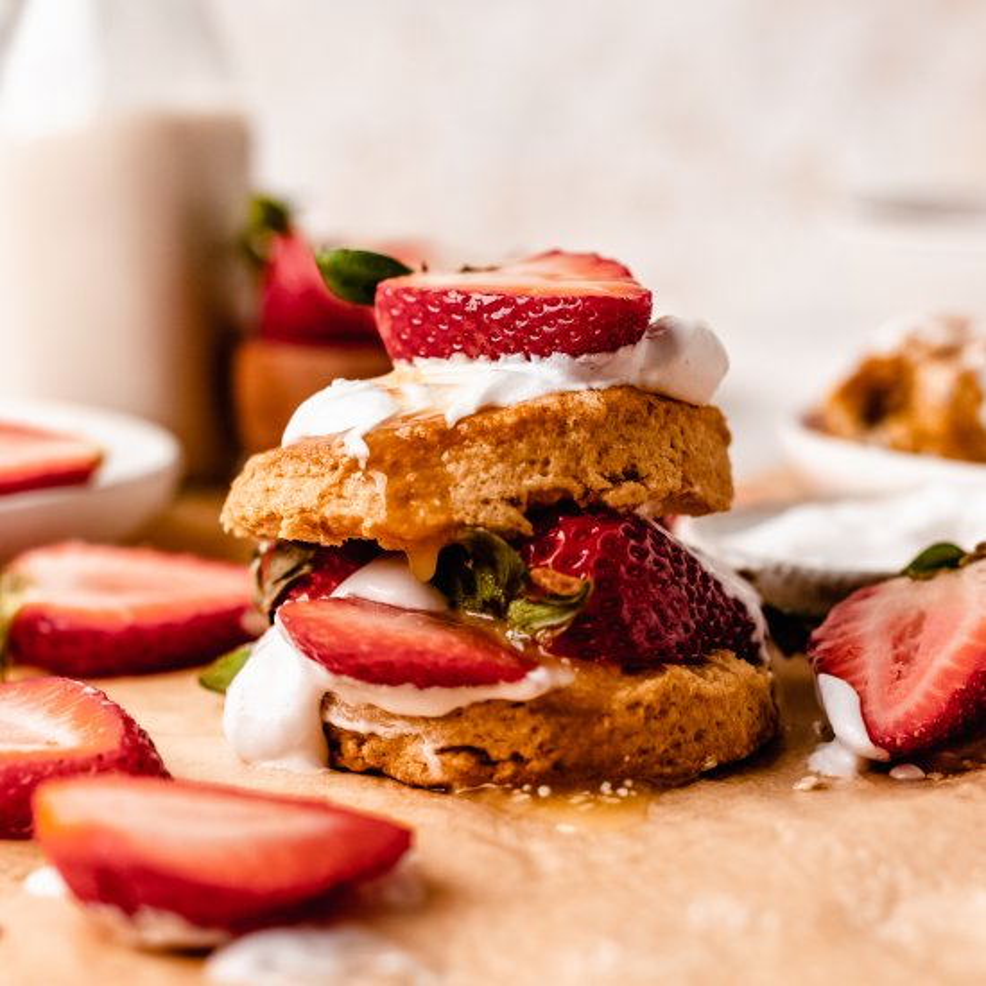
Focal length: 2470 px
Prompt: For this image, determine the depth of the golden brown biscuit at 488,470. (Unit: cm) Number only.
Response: 33.3

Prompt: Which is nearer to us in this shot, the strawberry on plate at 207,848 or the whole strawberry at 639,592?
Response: strawberry on plate

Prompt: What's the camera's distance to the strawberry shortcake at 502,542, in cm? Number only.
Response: 33.4

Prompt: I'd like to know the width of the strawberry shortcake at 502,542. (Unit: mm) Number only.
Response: 76

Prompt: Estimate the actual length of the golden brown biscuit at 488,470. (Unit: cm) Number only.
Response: 6.9

